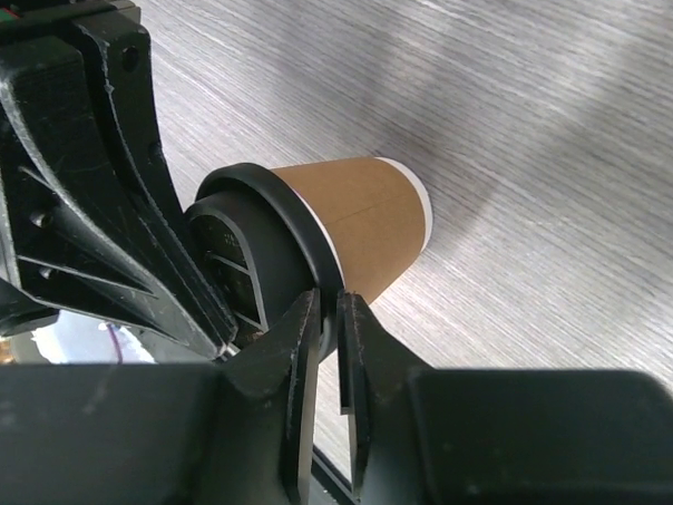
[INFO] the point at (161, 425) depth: 0.03 m
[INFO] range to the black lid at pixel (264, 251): 0.15 m
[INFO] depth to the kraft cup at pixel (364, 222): 0.17 m
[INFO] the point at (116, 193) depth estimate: 0.14 m
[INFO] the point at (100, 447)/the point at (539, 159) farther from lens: the point at (539, 159)
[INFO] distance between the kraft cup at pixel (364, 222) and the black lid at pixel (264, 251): 0.05 m
